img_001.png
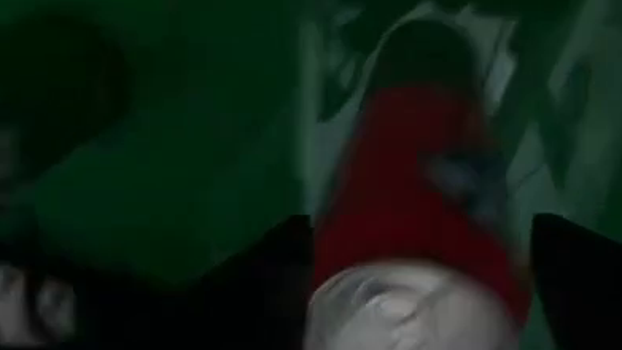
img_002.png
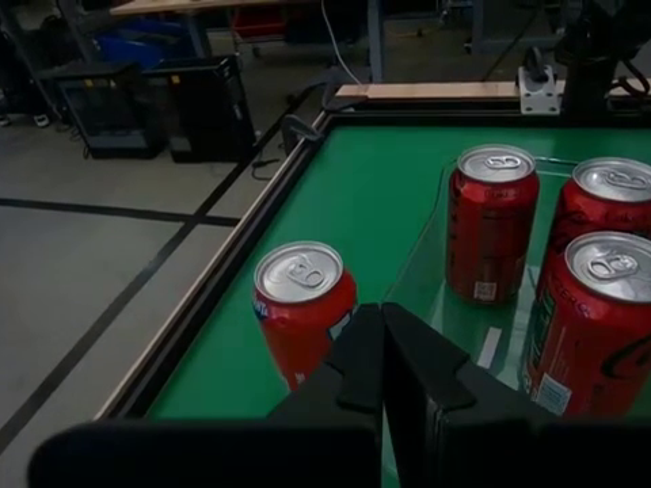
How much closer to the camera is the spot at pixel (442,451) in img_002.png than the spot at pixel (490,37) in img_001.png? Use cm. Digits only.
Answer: 15.3
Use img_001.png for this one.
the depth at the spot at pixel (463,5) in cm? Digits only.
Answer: 20.7
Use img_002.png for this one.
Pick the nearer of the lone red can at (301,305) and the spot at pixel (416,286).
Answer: lone red can at (301,305)
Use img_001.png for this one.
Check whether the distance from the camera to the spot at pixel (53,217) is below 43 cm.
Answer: Yes
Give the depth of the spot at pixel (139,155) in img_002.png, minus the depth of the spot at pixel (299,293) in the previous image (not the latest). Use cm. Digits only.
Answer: 278.2
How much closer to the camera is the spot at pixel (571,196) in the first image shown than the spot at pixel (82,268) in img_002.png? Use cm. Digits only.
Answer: 178.2
